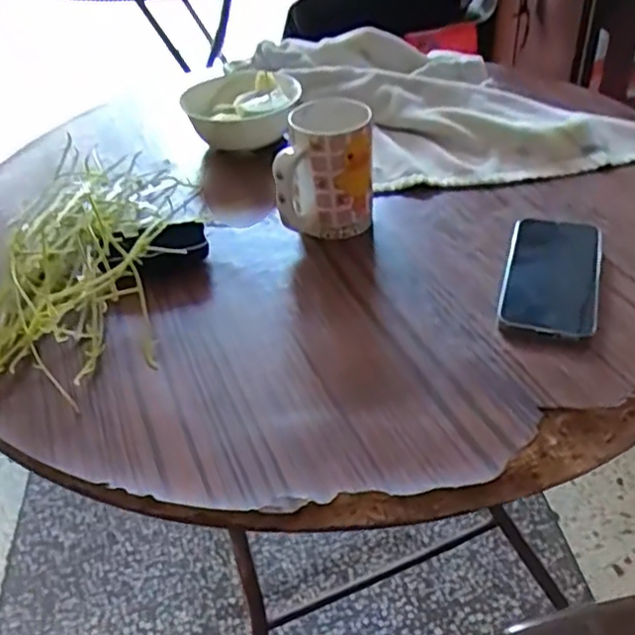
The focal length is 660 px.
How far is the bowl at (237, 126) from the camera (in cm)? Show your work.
Edges: (179, 99), (299, 99)
Real span across the line of sight ≈ 15.5 cm
Span in pixels = 299 − 179 = 120 px
Depth = focal length × real span ÷ span in pixels = 660 × 15.5 ÷ 120 = 85.2 cm
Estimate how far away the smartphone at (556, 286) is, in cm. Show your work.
Edges: (550, 220), (551, 335)
Real span across the line of sight ≈ 10.4 cm
Span in pixels = √((551 − 550)² + (335 − 220)²) = 115 px
Depth = focal length × real span ÷ span in pixels = 660 × 10.4 ÷ 115 = 59.7 cm
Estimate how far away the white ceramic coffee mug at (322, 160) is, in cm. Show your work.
Edges: (323, 97), (323, 239)
Real span across the line of sight ≈ 14.3 cm
Span in pixels = 239 − 97 = 142 px
Depth = focal length × real span ÷ span in pixels = 660 × 14.3 ÷ 142 = 66.5 cm
